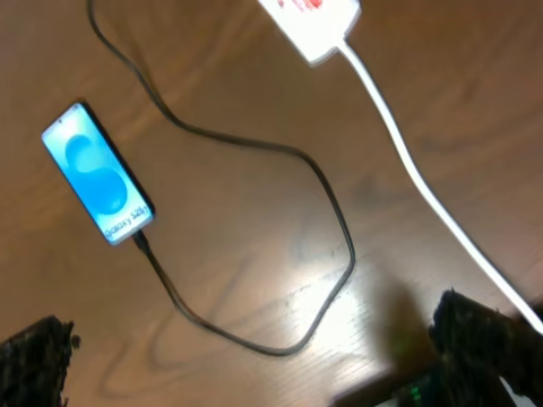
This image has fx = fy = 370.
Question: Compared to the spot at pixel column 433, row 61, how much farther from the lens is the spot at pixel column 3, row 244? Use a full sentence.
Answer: Measured from the camera, the spot at pixel column 3, row 244 sits behind the spot at pixel column 433, row 61 by 10.5 centimeters.

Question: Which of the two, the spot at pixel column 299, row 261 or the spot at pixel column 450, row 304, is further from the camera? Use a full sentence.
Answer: In terms of distance to the camera, between the spot at pixel column 299, row 261 and the spot at pixel column 450, row 304 the larger belongs to the spot at pixel column 299, row 261.

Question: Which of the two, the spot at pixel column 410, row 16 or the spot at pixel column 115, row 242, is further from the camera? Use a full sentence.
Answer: Of the spot at pixel column 410, row 16 and the spot at pixel column 115, row 242, the one sitting further away is the spot at pixel column 115, row 242.

